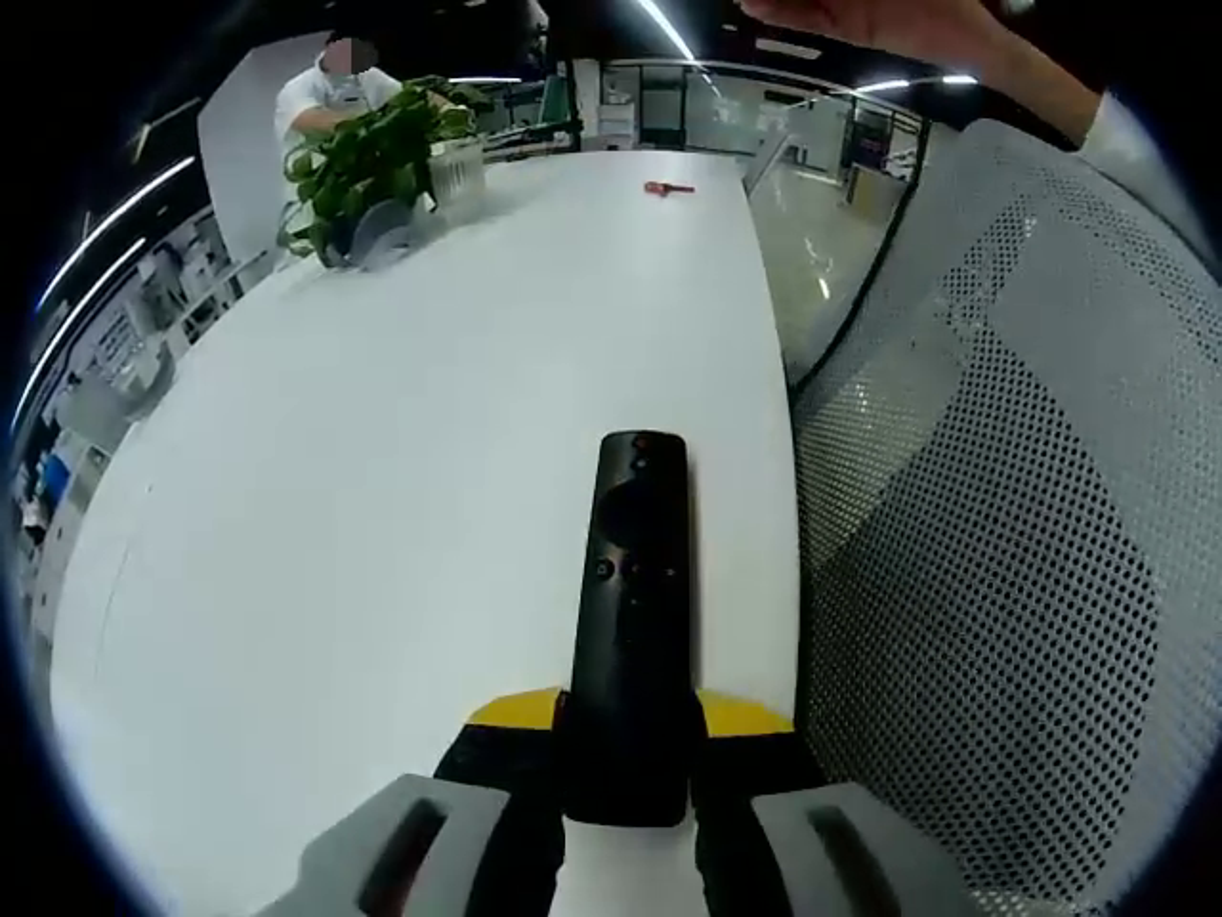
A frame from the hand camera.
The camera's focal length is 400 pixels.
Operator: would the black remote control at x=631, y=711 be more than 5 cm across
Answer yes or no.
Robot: No
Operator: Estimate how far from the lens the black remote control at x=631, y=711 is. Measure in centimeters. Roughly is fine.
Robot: 11 cm
